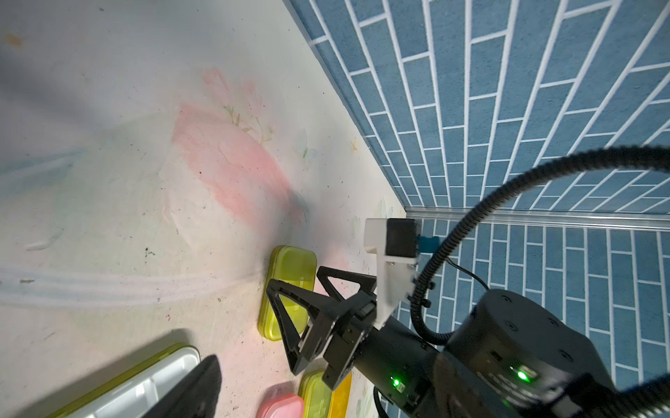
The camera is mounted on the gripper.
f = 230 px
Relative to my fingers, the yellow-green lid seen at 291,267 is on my left.
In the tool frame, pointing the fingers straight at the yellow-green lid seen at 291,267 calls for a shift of 4 cm left and 7 cm down.
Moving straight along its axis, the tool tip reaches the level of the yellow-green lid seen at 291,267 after 16 cm.
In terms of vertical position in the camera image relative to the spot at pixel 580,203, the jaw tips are further down.
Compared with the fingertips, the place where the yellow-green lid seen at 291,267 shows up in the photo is higher.
